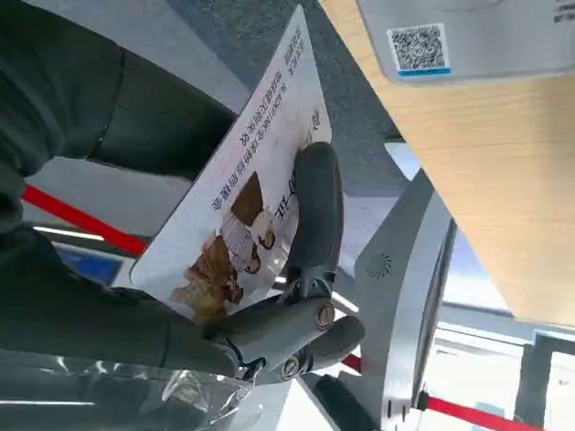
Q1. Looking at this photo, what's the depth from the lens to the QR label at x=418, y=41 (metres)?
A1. 0.155 m

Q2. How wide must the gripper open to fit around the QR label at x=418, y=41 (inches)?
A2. 0.8 in

